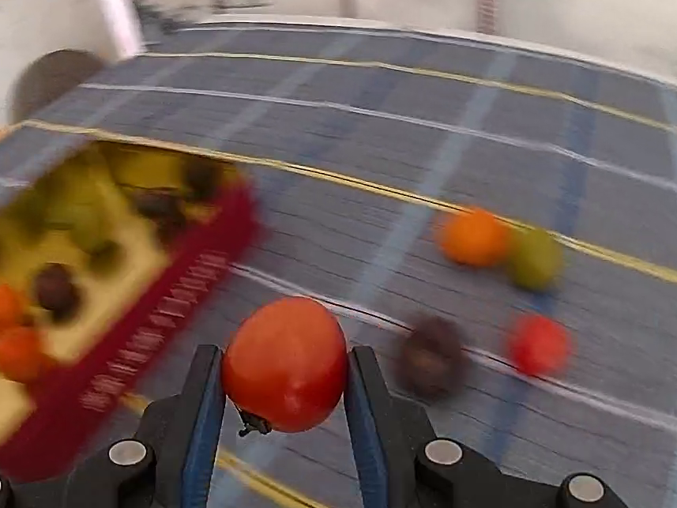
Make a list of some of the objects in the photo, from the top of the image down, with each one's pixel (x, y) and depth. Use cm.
1. dark purple fruit: [201, 175], 34.0 cm
2. dark purple fruit: [154, 205], 33.7 cm
3. green fruit: [30, 212], 35.4 cm
4. green fruit: [88, 227], 33.1 cm
5. dark purple fruit: [168, 230], 35.3 cm
6. orange fruit: [472, 236], 26.4 cm
7. green fruit: [103, 260], 34.0 cm
8. green fruit: [535, 261], 24.0 cm
9. dark purple fruit: [55, 291], 30.0 cm
10. dark purple fruit: [431, 361], 21.2 cm

